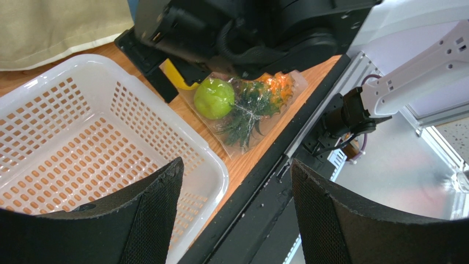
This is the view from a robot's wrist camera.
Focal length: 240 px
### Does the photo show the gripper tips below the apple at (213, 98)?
yes

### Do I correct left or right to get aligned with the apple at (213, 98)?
left

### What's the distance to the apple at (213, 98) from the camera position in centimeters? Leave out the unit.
40.6

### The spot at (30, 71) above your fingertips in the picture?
yes

